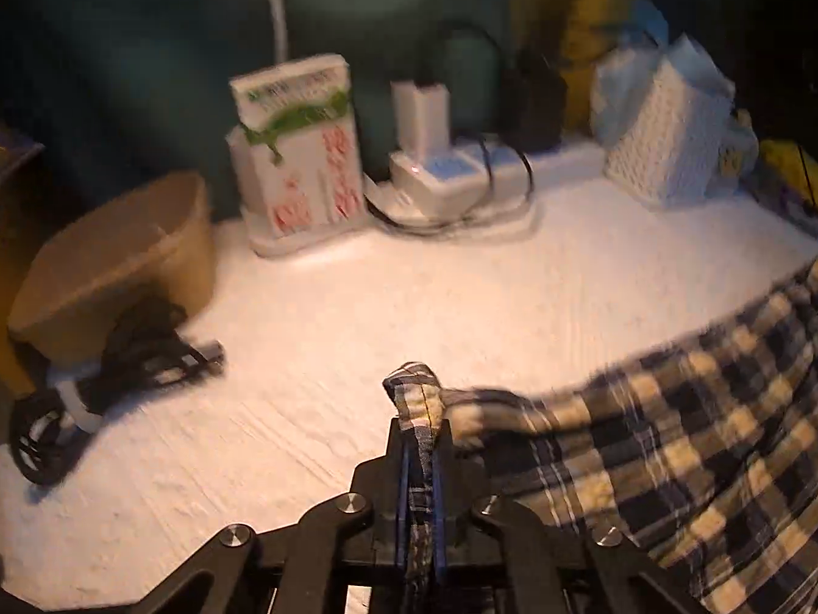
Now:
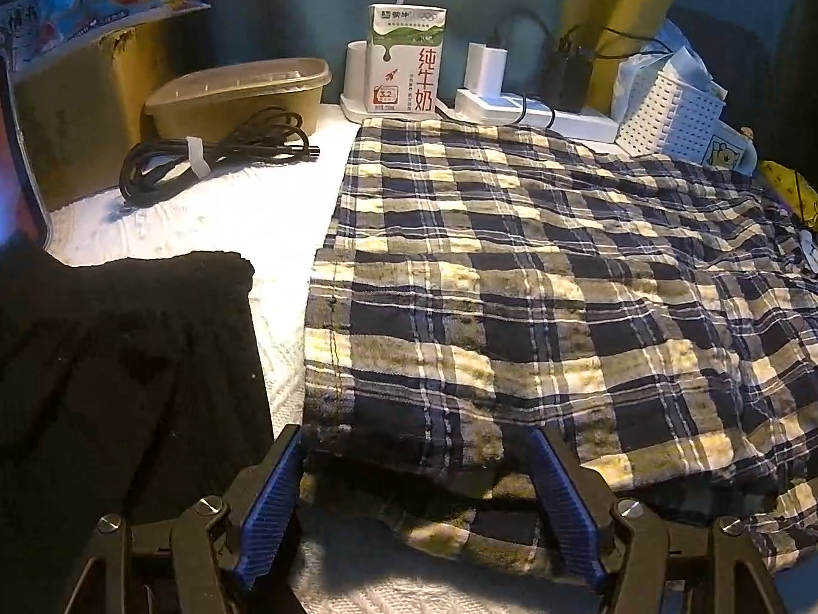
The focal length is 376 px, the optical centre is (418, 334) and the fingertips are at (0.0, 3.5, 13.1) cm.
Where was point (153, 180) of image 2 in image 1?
[48, 443]
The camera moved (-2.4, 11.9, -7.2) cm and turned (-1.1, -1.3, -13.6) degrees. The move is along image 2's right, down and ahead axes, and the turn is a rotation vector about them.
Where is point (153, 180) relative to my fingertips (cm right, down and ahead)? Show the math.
In image 1: (48, 443)
Lens distortion: too large to triangulate
Estimated depth ≈ 20.3 cm
Right of the camera ≈ -19.0 cm
Down from the camera ≈ -11.0 cm
From the fingertips = (right, down, depth) - fingertips = (-19.0, -11.0, 20.3) - (0.0, 3.5, 13.1) = (-19.0, -14.5, 7.2) cm
Between the fingers? no
